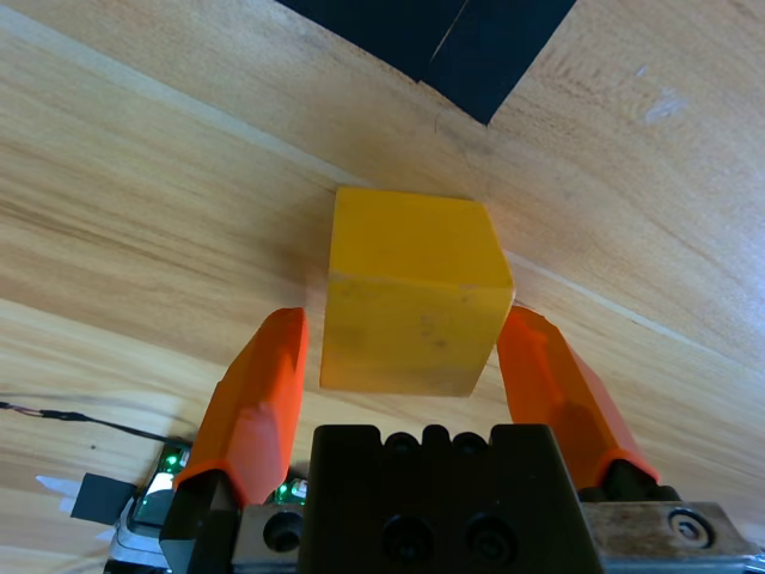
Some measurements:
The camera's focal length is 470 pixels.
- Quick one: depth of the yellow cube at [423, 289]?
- 10.0 cm
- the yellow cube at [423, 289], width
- 3.9 cm
